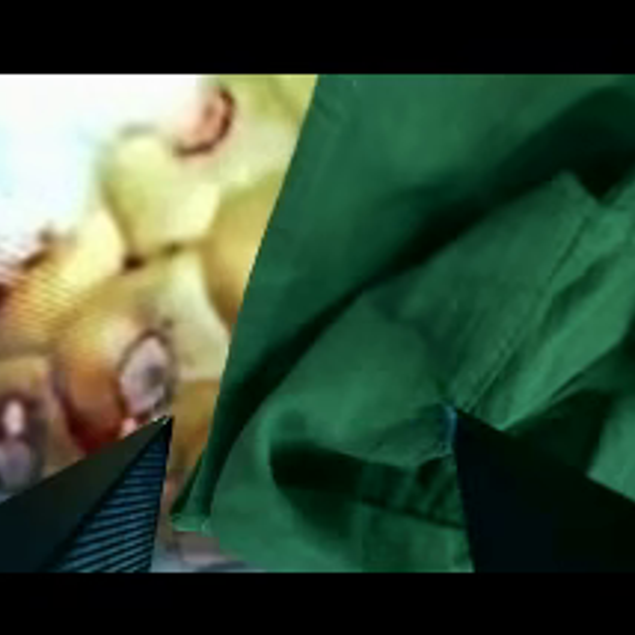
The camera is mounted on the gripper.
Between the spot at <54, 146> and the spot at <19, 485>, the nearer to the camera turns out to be the spot at <54, 146>.
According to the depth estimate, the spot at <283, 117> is 17 cm from the camera.
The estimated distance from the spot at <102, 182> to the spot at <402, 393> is 9 cm.
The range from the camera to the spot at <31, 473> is 19 cm.
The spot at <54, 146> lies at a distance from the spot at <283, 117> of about 5 cm.
